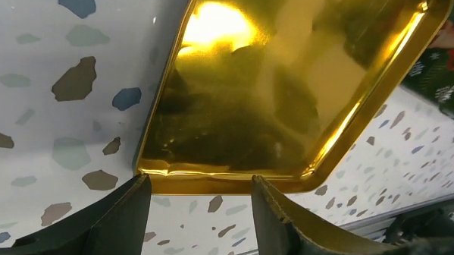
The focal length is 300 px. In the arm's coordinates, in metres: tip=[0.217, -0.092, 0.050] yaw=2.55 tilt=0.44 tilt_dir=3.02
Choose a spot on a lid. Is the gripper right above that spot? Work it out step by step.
Lid: pixel (298, 38)
Where the gripper would land: (175, 133)
Gap right in the picture ≈ 0.078 m
Gap up in the picture ≈ 0.049 m
Picture right, in the arm's axes = (cos(yaw), sin(yaw)) = (cos(2.55), sin(2.55)) = (-0.830, 0.558)
Picture up, in the arm's axes = (-sin(yaw), cos(yaw)) = (-0.558, -0.830)
Move = gap right · picture right + gap up · picture up = 0.078 · (-0.830, 0.558) + 0.049 · (-0.558, -0.830) = (-0.092, 0.003) m
Goal = tip + move = (0.217, -0.092) + (-0.092, 0.003) = (0.125, -0.089) m
Distance to move = √((-0.092)² + 0.003²) = 0.092 m
Lined up (within 0.02 m)? 0.092 ≥ 0.02, so no
